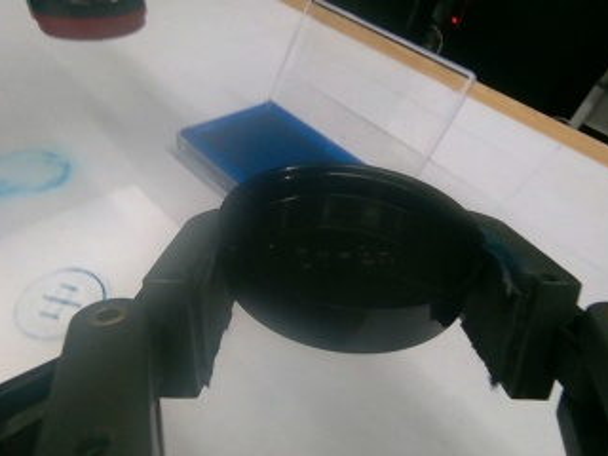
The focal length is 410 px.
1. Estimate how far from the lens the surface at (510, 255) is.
7.5 cm
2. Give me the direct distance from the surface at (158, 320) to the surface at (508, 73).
189.9 cm
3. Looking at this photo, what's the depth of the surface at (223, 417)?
17.3 cm
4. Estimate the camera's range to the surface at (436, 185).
31.3 cm
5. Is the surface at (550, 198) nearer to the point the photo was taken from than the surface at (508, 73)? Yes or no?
yes
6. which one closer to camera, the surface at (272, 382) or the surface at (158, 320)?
the surface at (158, 320)
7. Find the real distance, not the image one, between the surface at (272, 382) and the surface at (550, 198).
26.9 cm
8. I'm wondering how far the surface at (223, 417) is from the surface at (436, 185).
22.4 cm
